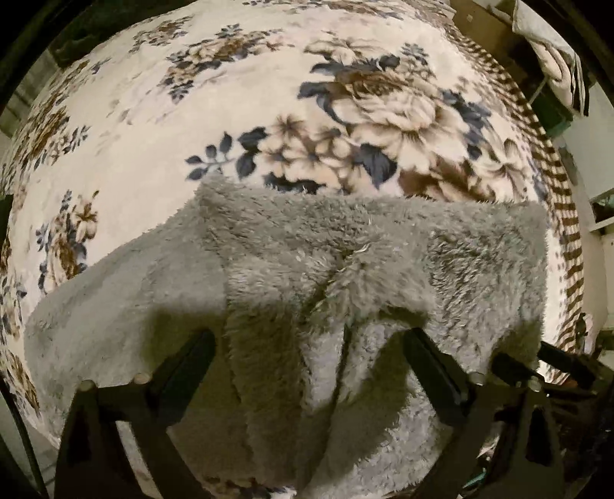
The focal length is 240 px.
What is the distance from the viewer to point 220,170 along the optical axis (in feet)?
0.65

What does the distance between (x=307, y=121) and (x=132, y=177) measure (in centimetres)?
20.1

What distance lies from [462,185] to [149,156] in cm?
34.8

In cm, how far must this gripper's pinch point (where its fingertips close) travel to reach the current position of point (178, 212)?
15.0

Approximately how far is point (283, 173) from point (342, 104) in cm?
11.5

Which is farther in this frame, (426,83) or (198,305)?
(426,83)

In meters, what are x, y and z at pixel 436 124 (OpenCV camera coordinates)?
(0.157, -0.166, 0.222)

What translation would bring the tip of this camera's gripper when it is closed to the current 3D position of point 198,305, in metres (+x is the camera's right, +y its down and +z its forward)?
(-0.079, -0.001, 0.026)

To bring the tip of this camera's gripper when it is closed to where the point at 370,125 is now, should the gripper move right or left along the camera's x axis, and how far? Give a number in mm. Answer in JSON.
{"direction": "right", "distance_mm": 66}

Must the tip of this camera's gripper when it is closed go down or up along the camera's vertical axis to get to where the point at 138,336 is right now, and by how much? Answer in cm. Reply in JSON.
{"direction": "down", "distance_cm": 2.9}

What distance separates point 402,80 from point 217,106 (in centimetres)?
24.8

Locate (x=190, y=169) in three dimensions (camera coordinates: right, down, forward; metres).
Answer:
(-0.116, -0.088, 0.198)

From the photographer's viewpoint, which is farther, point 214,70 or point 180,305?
point 214,70

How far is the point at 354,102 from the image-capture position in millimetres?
221

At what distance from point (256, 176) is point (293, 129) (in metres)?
0.06

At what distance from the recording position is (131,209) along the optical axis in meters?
0.19

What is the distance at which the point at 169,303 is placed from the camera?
157mm

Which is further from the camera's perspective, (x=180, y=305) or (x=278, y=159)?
(x=278, y=159)

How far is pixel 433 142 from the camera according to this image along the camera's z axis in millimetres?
216

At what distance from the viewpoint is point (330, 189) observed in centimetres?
20.0

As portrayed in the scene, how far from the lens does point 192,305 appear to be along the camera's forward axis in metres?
0.16

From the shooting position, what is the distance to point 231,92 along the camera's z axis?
219mm

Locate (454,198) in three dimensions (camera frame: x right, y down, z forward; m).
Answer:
(0.151, -0.064, 0.205)

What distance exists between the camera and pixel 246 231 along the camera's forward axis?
166mm

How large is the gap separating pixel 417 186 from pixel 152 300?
0.26 meters
